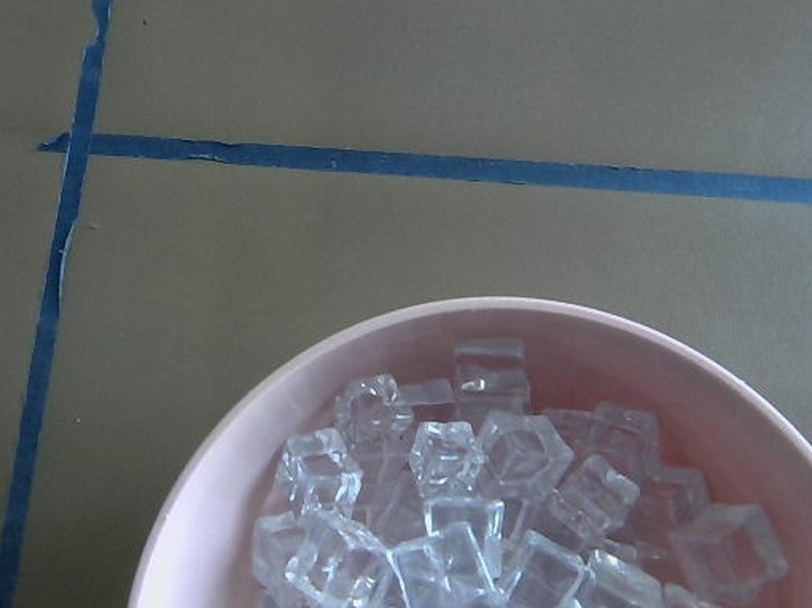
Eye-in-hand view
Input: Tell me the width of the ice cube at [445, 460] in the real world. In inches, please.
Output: 0.9
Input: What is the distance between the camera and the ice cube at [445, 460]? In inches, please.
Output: 9.3
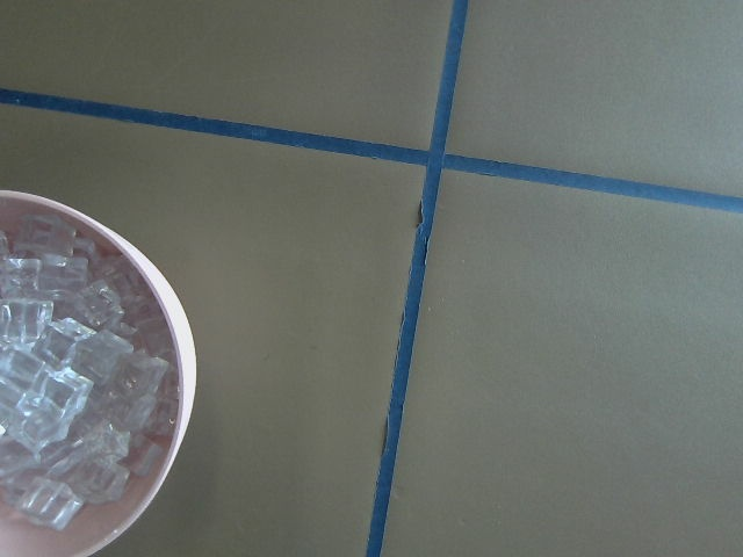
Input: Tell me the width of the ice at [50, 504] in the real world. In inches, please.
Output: 1.2
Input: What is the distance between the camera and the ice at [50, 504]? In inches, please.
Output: 12.3
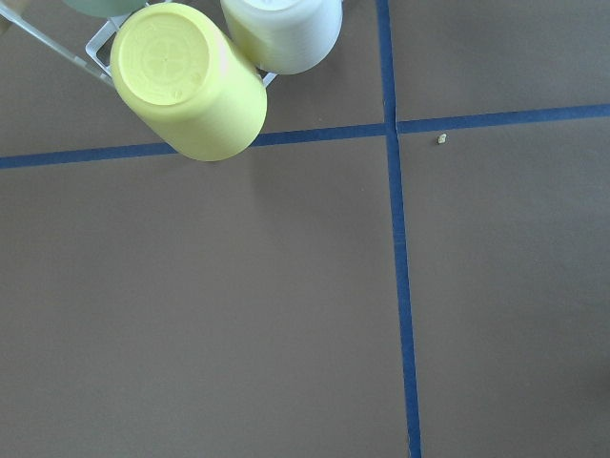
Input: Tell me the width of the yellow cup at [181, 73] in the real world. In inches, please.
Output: 2.3
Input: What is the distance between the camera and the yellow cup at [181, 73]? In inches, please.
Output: 8.2
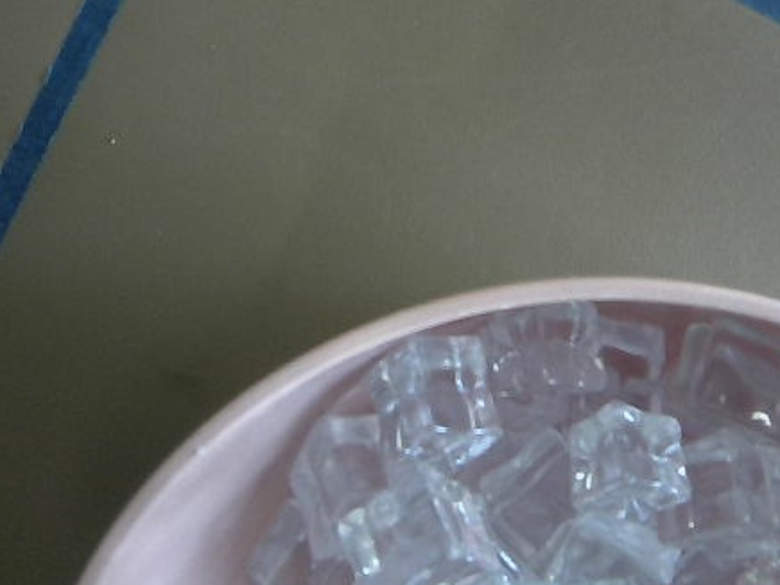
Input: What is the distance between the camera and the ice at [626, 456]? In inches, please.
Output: 6.9
